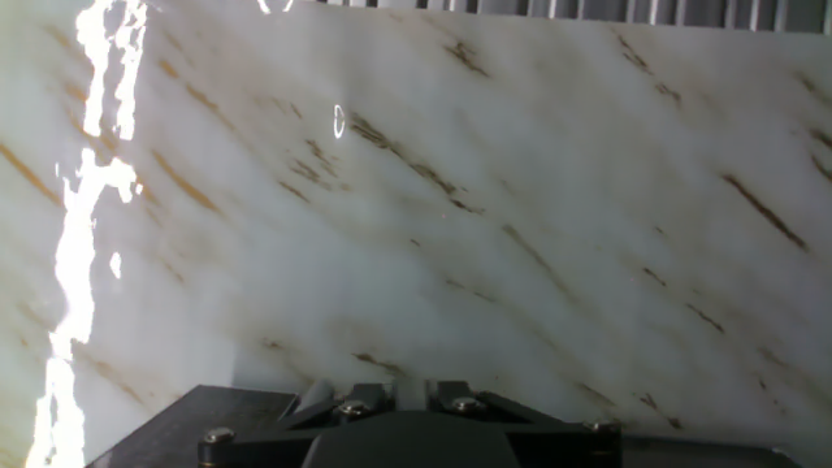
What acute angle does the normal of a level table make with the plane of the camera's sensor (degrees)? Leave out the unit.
88
